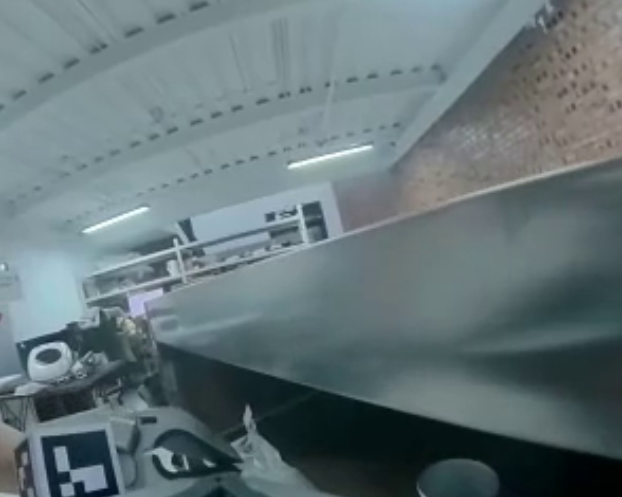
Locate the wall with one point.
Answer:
(570, 70)

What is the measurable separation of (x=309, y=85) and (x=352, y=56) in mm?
485

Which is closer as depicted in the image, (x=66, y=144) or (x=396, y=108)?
(x=66, y=144)

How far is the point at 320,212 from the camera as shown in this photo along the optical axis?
3866 mm

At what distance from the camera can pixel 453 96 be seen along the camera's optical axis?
2876 mm

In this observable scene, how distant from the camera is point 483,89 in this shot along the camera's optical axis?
2464mm

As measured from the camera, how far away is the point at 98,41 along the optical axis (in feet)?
5.05

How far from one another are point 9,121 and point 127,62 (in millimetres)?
983

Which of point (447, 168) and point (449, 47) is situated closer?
point (449, 47)

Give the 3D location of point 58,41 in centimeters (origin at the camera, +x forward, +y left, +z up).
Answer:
(137.5, 133.8, 129.2)

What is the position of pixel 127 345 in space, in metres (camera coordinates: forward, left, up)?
(2.871, 1.907, -0.990)

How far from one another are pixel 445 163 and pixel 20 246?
4.76 metres

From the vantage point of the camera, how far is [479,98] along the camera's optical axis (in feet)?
8.36

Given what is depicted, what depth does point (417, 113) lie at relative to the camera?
11.850 ft

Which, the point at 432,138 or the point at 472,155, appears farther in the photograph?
the point at 432,138

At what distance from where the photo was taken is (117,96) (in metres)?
2.06

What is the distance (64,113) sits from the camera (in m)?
1.93

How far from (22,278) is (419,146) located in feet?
15.82
